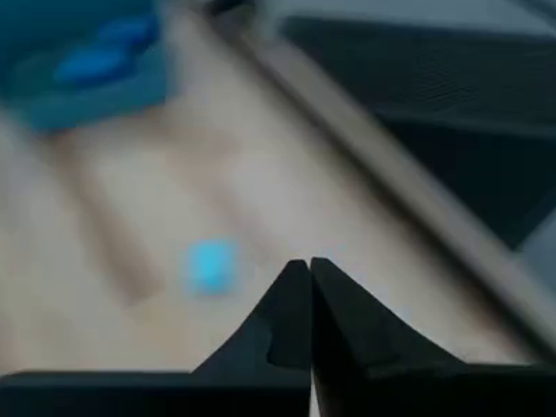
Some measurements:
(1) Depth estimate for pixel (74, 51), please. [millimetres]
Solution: 500 millimetres from the camera.
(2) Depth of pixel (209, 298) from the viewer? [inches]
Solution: Somewhere near 14.4 inches.
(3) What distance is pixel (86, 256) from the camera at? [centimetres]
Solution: Estimated at 38.9 centimetres.
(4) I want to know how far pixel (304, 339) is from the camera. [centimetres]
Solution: It's 6.7 centimetres away.
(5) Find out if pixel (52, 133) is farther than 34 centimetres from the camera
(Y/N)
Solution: Y
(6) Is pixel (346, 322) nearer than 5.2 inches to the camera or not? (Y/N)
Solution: Y
